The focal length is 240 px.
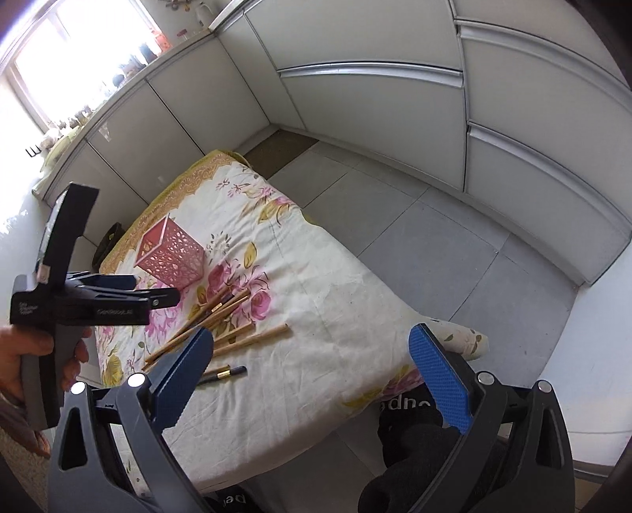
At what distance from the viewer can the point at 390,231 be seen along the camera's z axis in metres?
0.67

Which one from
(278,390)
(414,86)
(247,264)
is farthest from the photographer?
(414,86)

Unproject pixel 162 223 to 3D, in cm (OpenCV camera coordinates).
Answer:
(-25.2, -6.4, 35.1)

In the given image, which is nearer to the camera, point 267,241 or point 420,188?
point 267,241

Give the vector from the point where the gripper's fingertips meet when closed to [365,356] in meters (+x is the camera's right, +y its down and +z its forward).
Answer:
(0.050, 0.056, 0.091)

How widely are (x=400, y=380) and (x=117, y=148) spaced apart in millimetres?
1360

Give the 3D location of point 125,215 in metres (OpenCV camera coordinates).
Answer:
(-1.000, -0.243, 1.008)

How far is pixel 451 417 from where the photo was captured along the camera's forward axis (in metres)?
0.06

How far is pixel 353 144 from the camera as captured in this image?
801mm

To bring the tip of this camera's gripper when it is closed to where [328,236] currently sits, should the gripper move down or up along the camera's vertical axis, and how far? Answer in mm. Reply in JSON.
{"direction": "up", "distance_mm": 69}

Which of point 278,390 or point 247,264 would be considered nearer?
point 278,390

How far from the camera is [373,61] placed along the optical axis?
0.42m

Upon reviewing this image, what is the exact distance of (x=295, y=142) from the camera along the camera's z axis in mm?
1149

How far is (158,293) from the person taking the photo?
0.621ft

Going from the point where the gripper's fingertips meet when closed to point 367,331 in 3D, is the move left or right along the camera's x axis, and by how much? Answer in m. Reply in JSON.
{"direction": "right", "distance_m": 0.054}

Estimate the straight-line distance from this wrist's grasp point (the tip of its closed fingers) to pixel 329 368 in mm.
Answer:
121

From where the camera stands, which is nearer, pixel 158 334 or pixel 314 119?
pixel 158 334

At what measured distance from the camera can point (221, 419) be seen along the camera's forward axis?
23.4 cm

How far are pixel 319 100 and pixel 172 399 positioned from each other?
0.90m

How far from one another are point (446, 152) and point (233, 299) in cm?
55.8

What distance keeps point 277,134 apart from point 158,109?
2.272ft

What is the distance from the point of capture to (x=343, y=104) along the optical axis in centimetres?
64.6

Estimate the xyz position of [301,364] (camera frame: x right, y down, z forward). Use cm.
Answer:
(-1.1, 10.9, 24.0)

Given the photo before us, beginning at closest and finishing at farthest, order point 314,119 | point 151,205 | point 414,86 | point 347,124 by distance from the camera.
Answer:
point 414,86 → point 151,205 → point 347,124 → point 314,119

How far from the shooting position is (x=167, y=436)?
0.24 m

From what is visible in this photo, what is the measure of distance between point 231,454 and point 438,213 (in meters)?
0.73

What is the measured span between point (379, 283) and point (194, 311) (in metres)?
0.28
